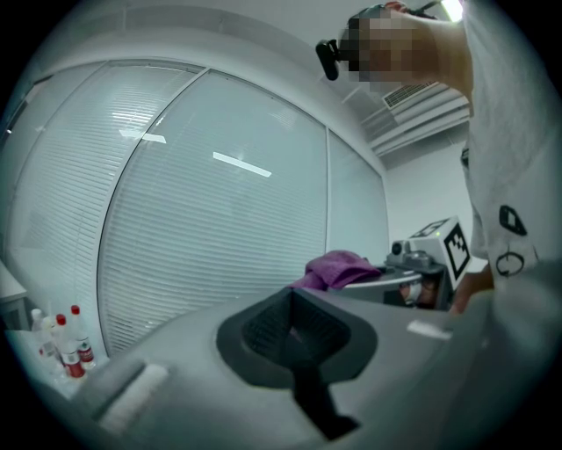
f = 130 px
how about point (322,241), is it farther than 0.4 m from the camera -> Yes.
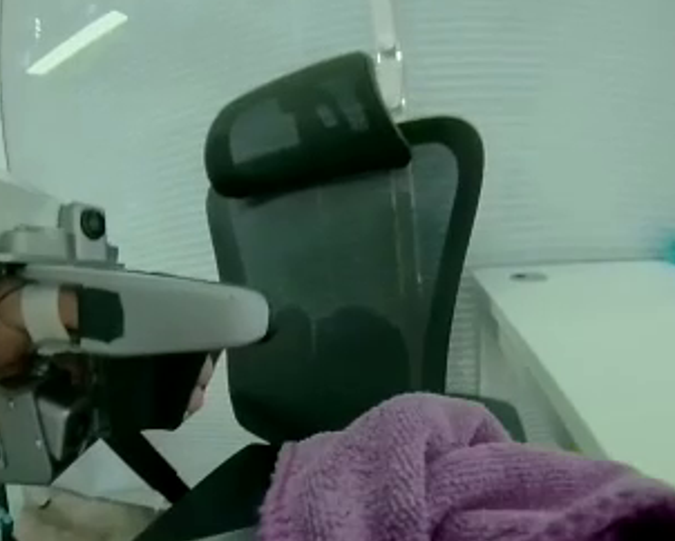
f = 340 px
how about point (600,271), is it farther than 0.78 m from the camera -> No.
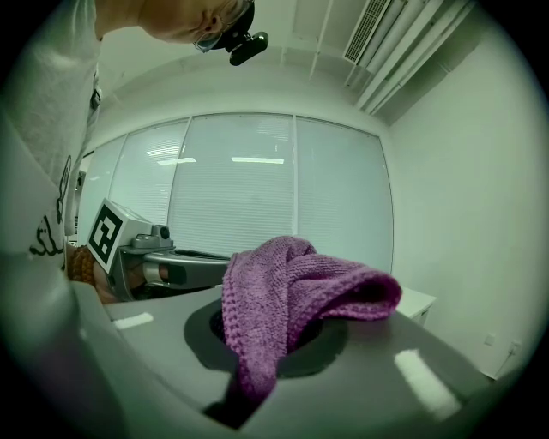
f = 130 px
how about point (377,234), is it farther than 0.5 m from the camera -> Yes.
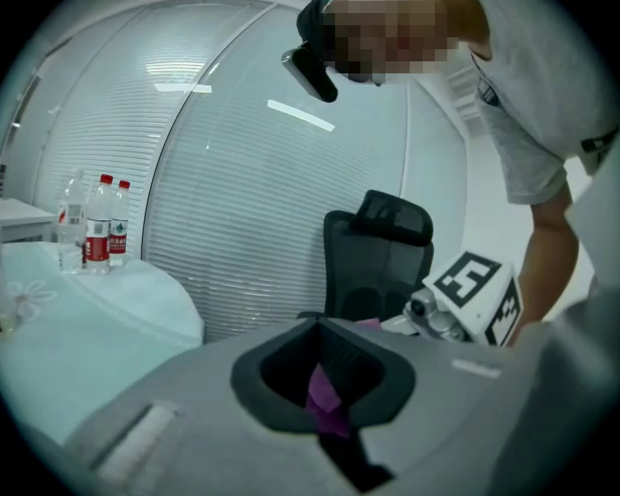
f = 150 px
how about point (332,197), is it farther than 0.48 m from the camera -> Yes.
